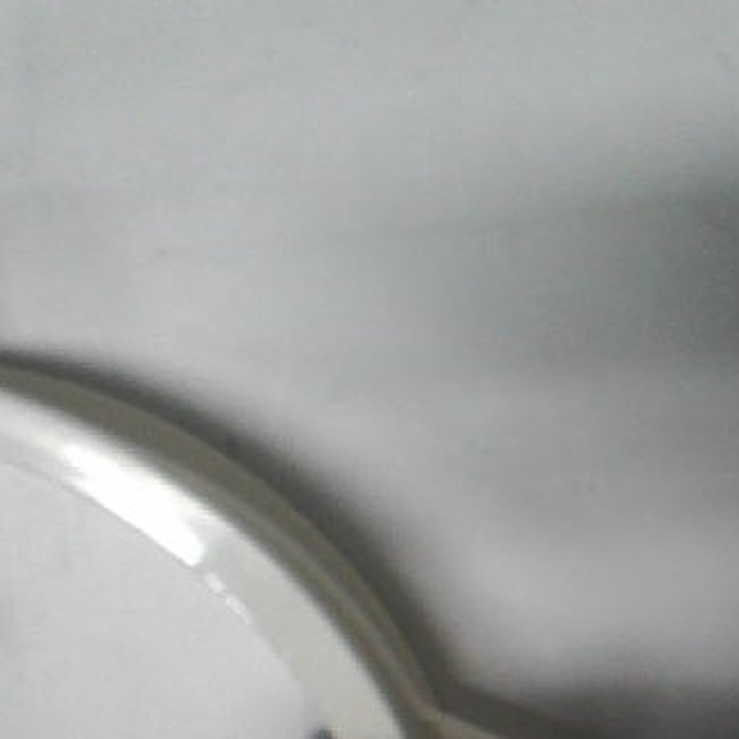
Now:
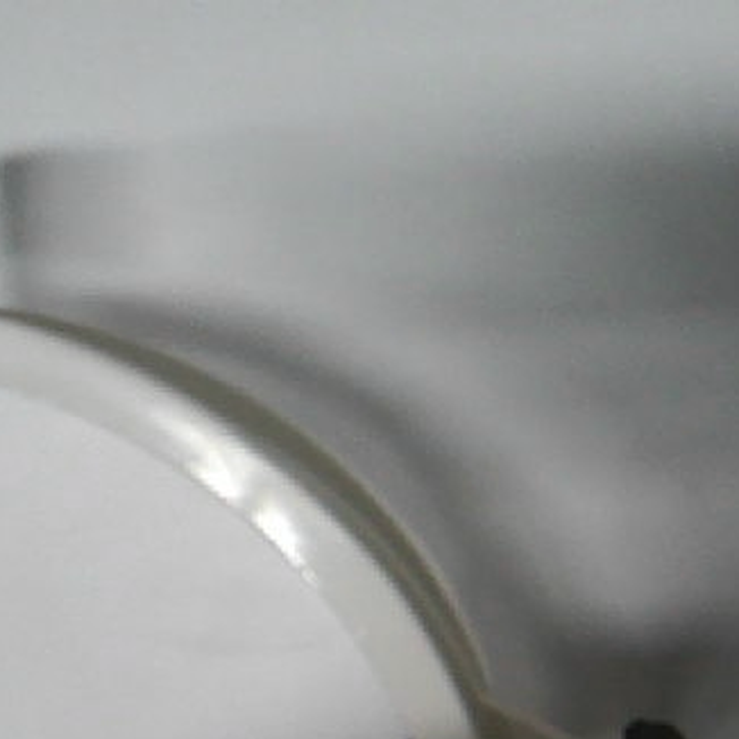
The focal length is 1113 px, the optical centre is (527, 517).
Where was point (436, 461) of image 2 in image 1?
out of view
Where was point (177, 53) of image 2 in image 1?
out of view
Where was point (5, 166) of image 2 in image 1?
out of view
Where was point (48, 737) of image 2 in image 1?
out of view
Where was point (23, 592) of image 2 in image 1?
out of view
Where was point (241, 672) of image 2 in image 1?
out of view
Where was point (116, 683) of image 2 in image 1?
out of view
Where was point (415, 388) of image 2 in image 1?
out of view
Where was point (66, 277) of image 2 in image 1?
out of view
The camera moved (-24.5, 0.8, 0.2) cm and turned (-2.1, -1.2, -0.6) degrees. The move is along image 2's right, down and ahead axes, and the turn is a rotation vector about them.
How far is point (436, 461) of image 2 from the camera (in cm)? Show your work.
Match in image 1: out of view, so can't triangulate
Depth by eye ≈ 13.2 cm
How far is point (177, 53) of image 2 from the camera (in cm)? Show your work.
Match in image 1: out of view, so can't triangulate
Depth by eye ≈ 12.5 cm
